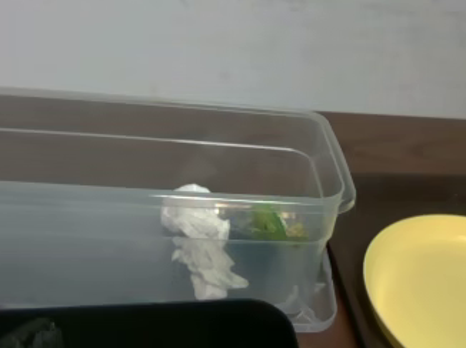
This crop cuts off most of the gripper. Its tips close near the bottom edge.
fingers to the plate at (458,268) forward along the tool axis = 226 mm
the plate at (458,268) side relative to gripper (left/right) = right
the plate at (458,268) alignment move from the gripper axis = 151 mm to the right; 154 mm down
